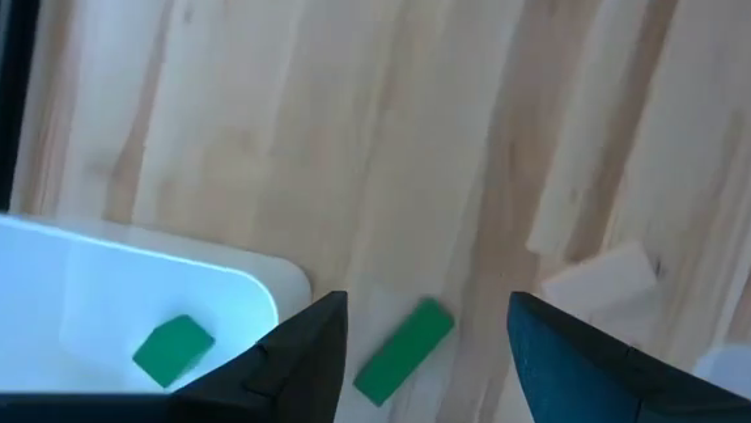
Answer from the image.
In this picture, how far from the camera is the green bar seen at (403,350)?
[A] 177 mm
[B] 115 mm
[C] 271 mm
C

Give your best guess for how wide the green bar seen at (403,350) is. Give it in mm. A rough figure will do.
27 mm.

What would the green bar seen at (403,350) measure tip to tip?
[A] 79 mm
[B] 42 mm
A

